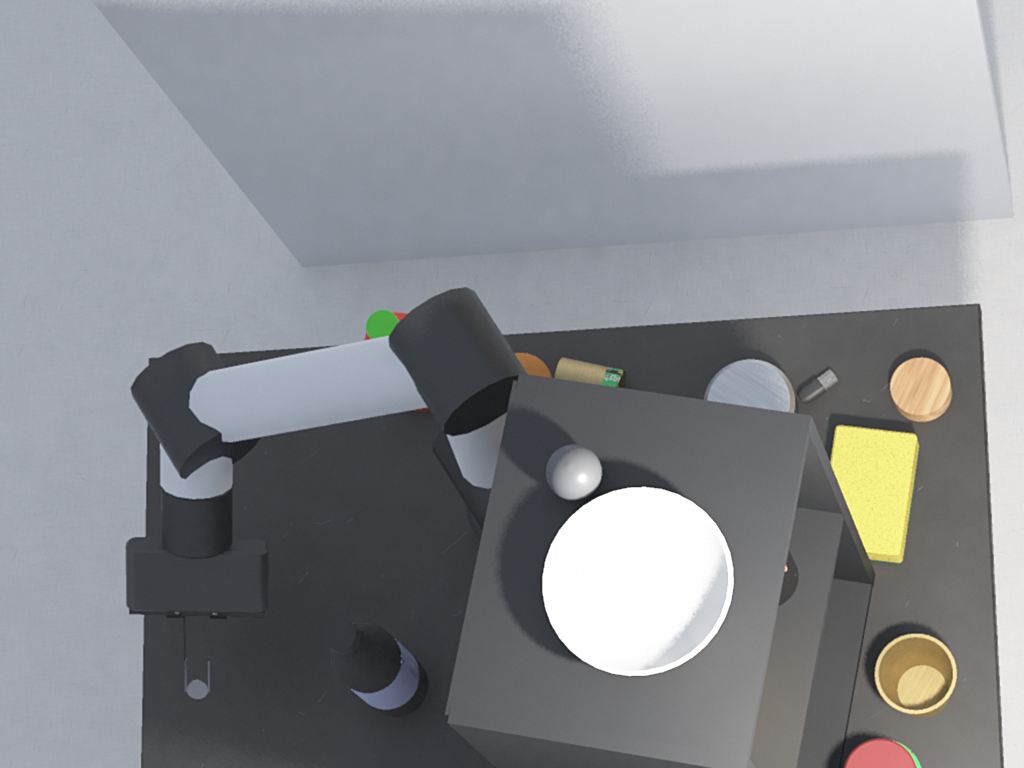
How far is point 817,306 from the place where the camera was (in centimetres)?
406.0

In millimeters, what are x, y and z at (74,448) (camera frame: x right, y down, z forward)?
(-506, 75, 4181)

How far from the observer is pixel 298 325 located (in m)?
4.171

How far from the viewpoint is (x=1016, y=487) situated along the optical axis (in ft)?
12.996

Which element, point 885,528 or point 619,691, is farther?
point 885,528

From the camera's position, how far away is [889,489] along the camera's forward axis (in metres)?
3.275

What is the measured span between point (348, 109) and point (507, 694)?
1076 millimetres

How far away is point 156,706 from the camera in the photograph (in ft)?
11.119

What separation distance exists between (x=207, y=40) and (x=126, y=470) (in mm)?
796

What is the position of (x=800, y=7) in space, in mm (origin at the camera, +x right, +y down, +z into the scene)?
(275, -359, 3445)

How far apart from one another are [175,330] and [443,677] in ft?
3.190

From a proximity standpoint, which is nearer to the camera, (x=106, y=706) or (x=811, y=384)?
(x=811, y=384)

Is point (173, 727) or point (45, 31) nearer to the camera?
point (173, 727)

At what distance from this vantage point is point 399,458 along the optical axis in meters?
3.412

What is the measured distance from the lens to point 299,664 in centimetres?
337.4

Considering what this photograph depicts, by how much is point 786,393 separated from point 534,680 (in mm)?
642

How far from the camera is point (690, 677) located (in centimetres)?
274.3
